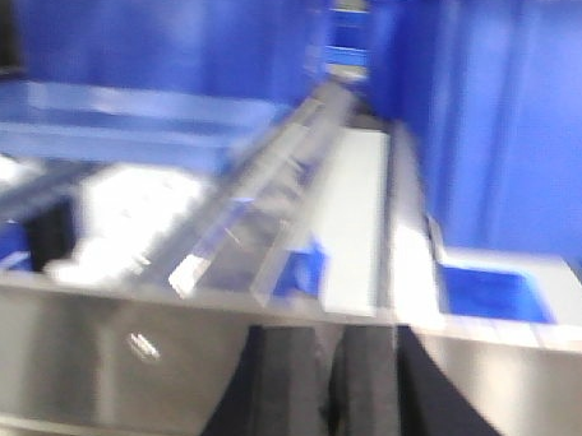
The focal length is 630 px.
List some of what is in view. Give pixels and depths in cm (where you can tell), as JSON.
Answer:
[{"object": "tray", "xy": [84, 115]}, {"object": "rail", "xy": [72, 358], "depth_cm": 26.5}]

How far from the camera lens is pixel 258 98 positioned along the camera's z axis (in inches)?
28.91

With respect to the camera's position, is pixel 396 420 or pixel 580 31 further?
pixel 580 31

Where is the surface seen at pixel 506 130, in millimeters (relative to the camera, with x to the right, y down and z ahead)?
(126, -51, 364)

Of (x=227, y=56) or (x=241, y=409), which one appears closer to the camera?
(x=241, y=409)

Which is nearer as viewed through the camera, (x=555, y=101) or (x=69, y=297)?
(x=69, y=297)

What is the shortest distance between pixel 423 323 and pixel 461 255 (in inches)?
5.93

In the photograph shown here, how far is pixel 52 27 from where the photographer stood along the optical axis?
2.439 ft

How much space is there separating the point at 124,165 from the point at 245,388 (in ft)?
1.39

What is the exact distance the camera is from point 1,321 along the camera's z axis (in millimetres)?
269

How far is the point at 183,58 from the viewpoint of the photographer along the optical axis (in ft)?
2.38

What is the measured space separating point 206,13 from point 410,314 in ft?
1.76

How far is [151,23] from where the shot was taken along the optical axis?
0.72 meters

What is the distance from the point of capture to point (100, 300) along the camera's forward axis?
0.845 ft

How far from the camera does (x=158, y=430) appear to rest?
26.6cm

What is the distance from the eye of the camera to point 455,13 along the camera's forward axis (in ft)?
1.16

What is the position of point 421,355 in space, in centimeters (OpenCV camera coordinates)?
(2.1, 2.2, 10.1)

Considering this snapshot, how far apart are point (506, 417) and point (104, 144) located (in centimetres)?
37.1
